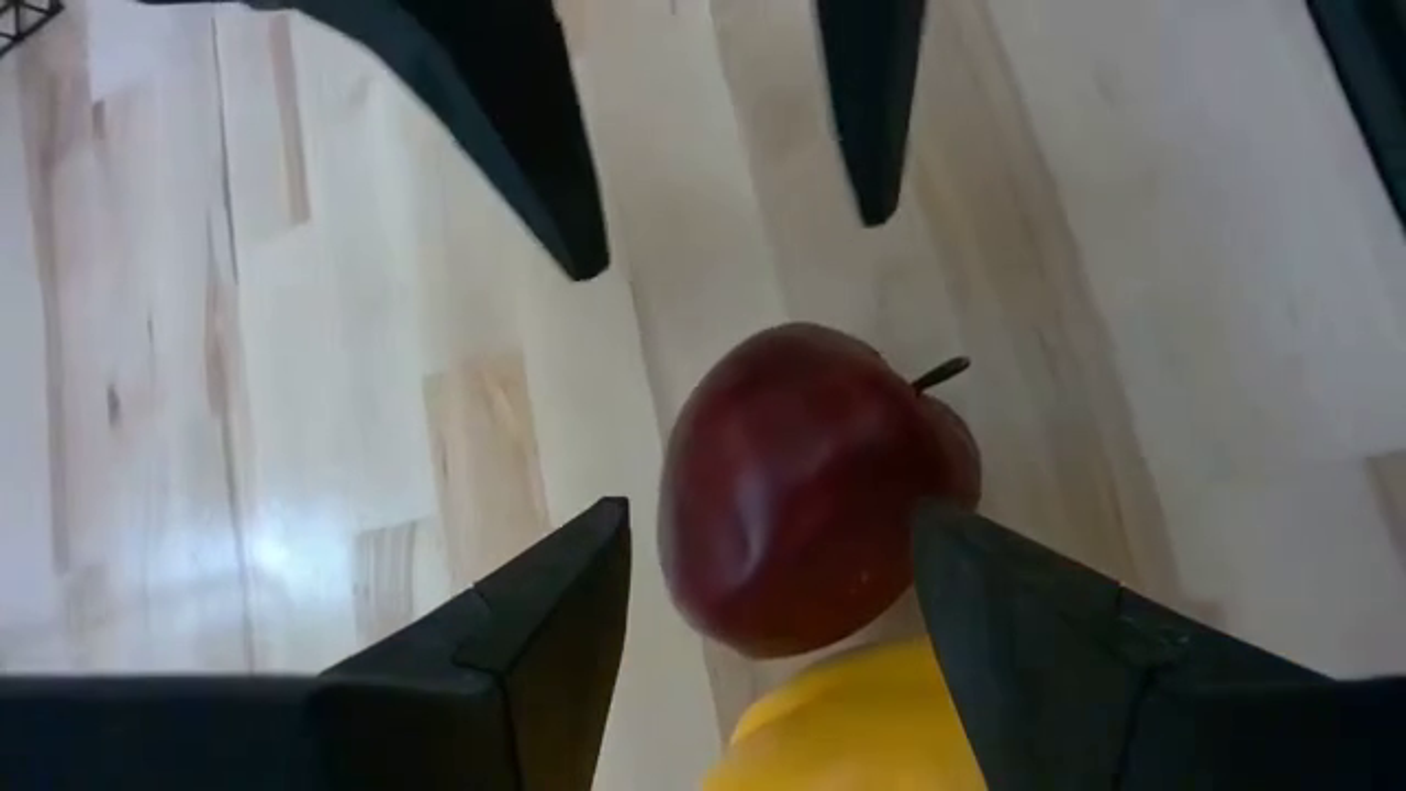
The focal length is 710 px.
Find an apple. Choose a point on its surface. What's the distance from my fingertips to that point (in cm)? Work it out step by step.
Where the fingertips would meet: pixel (775, 526), depth ≈ 11.0 cm
Apple: pixel (818, 442), depth ≈ 13.8 cm
Forward = object depth - fingertip depth = 13.8 - 11.0 = 2.8 cm
Right of the fingertips ≈ 1.1 cm
Down from the fingertips ≈ -1.1 cm
Total distance = √(forward² + right² + down²) = √(2.8² + 1.1² + (-1.1)²) = 3.2 cm
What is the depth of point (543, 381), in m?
0.24
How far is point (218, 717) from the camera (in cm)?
3.5
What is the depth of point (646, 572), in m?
0.22
